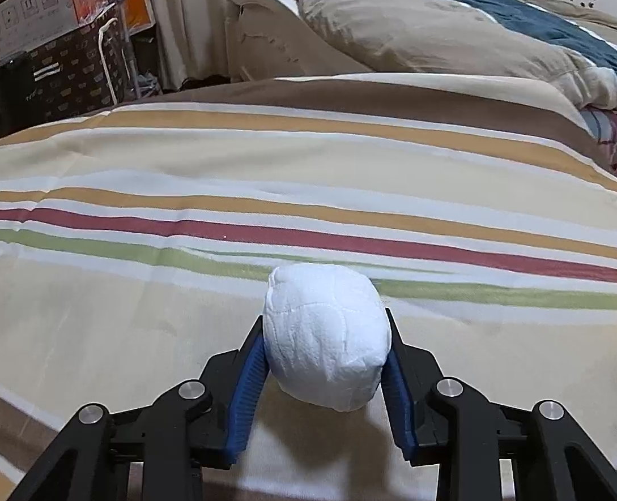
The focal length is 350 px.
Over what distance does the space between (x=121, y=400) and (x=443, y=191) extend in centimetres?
20.8

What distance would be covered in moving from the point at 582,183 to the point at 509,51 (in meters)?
0.20

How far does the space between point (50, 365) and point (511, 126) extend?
34.7cm

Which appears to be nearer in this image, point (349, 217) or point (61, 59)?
point (349, 217)

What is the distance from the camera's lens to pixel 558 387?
4.75 inches

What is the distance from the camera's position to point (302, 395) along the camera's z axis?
0.330 feet

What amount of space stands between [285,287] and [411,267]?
0.272 ft

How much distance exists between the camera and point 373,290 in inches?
4.44

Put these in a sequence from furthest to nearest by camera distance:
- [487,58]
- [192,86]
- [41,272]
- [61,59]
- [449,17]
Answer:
1. [192,86]
2. [61,59]
3. [449,17]
4. [487,58]
5. [41,272]

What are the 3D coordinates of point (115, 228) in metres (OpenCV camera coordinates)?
(-0.114, -0.012, 0.182)

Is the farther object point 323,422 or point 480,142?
point 480,142

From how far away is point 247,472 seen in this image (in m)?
0.11

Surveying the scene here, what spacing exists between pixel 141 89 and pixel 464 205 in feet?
5.38

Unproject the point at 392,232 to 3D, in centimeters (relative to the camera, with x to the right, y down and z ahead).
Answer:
(4.5, -0.9, 18.1)

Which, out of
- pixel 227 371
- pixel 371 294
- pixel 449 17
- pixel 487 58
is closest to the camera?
pixel 227 371

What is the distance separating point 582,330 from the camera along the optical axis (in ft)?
0.45

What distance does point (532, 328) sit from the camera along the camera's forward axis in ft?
0.47

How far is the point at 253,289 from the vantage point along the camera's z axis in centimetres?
15.8

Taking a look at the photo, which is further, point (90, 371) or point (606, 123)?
point (606, 123)

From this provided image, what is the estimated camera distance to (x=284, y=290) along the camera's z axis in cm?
10.7

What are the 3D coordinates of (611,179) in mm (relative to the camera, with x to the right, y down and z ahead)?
(278, -63, 225)

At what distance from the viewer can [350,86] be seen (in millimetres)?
250
